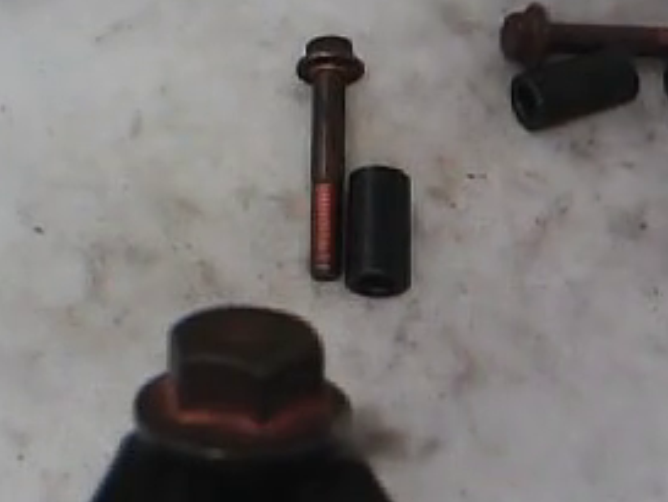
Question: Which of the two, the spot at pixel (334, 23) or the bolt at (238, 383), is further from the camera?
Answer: spot at pixel (334, 23)

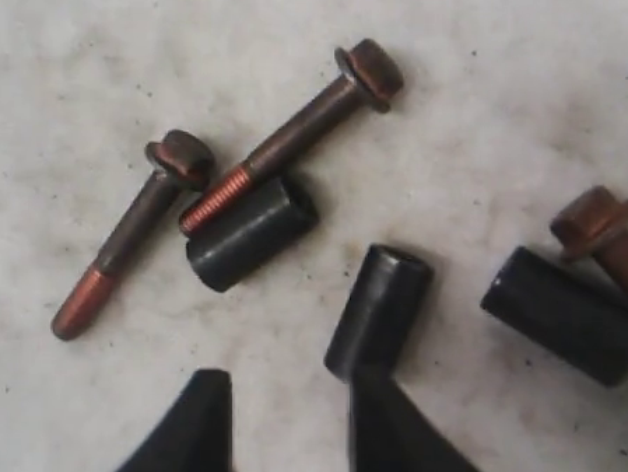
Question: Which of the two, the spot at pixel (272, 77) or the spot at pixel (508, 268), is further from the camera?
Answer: spot at pixel (272, 77)

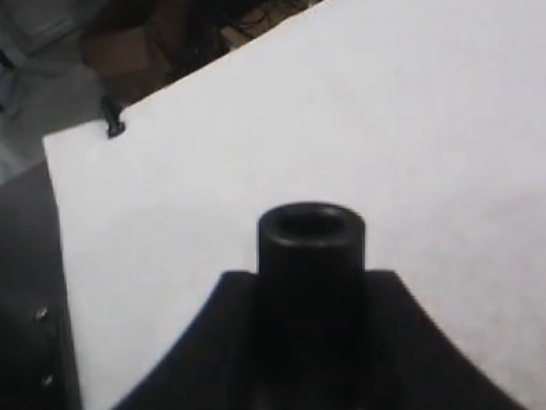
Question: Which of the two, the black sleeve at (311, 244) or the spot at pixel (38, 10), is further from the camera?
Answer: spot at pixel (38, 10)

